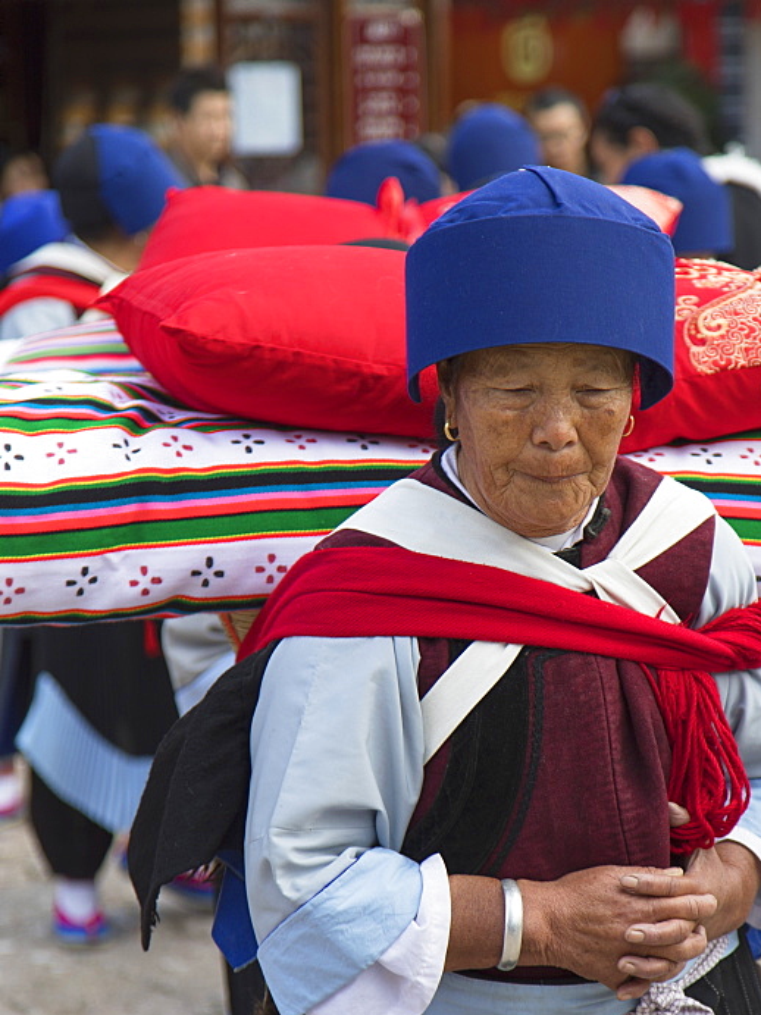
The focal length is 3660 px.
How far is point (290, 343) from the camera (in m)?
4.238
